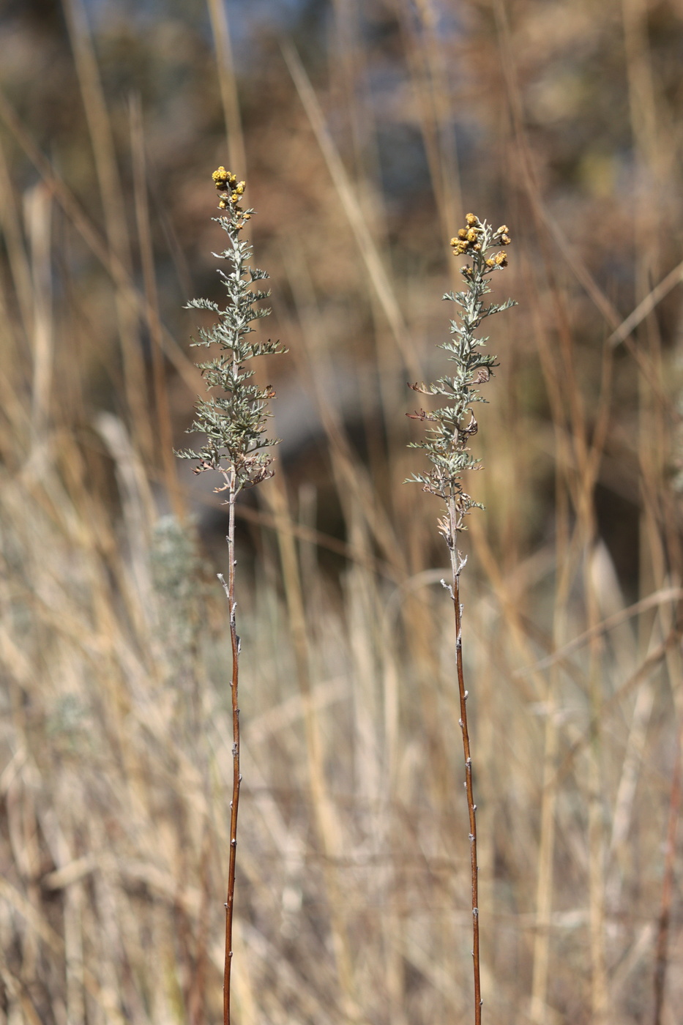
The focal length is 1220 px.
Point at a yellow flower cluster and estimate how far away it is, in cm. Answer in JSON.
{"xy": [476, 239], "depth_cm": 39.8}
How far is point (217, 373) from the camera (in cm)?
41.9
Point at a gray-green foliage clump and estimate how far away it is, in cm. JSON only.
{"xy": [229, 367], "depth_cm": 41.3}
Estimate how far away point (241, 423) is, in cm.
40.9
